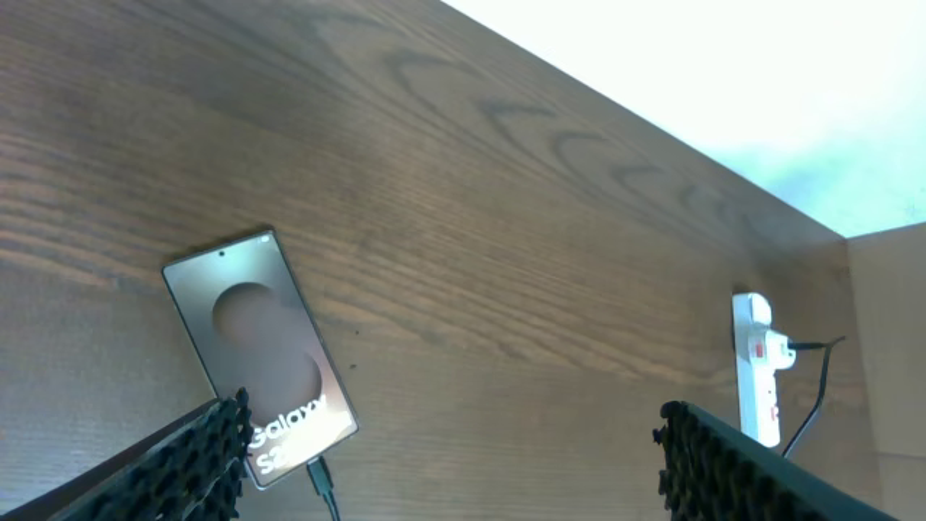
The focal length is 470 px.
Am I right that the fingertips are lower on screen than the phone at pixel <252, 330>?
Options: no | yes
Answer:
yes
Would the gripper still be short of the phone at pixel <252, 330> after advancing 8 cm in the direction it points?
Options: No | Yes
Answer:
Yes
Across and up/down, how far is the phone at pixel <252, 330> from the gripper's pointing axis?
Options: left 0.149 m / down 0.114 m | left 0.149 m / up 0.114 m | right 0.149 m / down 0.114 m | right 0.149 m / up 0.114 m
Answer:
left 0.149 m / down 0.114 m
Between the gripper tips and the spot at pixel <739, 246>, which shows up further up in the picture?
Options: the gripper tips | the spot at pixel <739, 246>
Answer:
the spot at pixel <739, 246>
